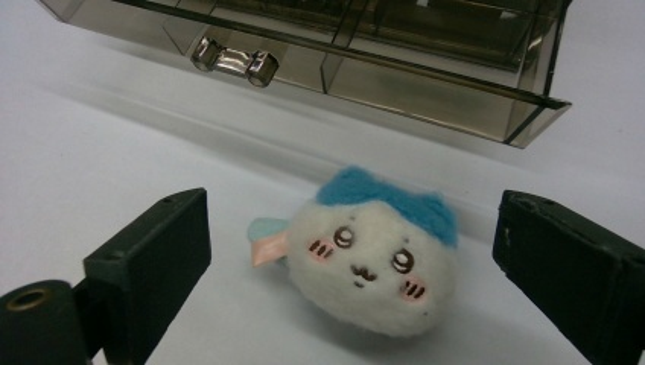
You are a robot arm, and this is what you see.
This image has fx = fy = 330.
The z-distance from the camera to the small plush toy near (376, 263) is 4.2 inches.
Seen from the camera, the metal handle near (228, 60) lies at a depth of 5.0 inches.
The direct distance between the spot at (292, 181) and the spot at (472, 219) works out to 3.3 inches.
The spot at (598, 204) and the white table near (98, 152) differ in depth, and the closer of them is the spot at (598, 204).
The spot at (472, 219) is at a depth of 5.8 inches.
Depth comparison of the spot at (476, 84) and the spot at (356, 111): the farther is the spot at (356, 111).
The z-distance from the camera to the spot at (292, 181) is 6.3 inches.
